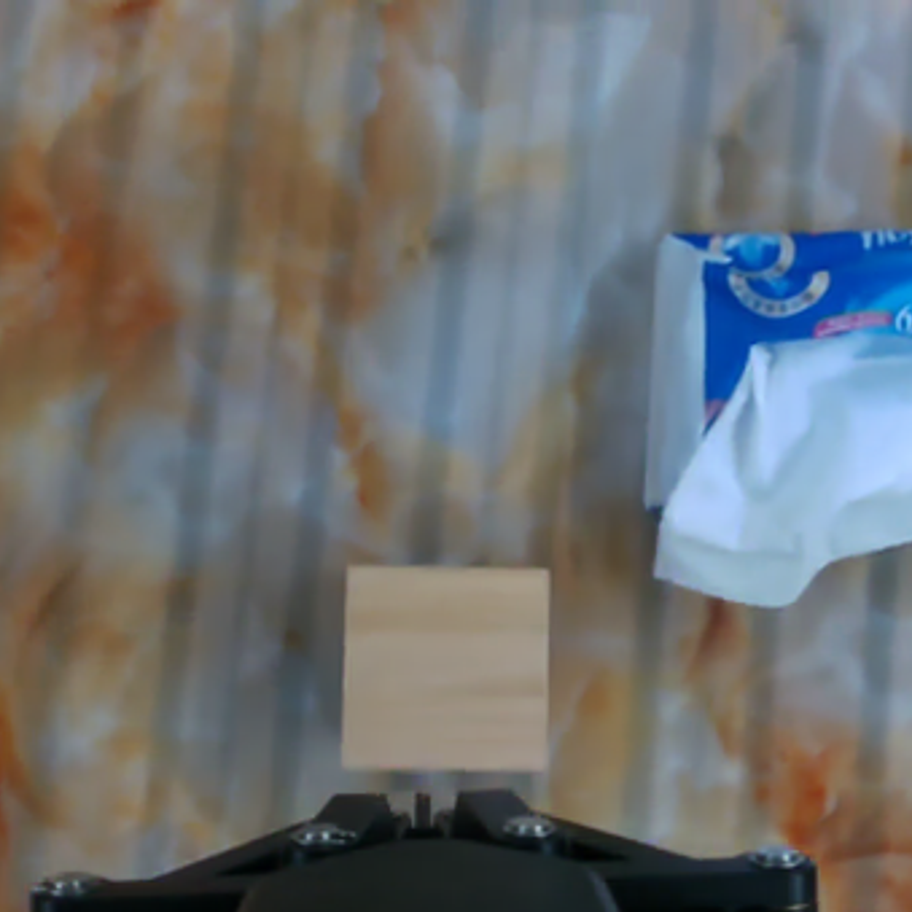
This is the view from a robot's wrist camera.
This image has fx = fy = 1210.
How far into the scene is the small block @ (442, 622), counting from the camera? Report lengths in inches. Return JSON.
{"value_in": 14.1}

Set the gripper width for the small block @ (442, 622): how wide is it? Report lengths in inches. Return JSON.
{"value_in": 2.3}

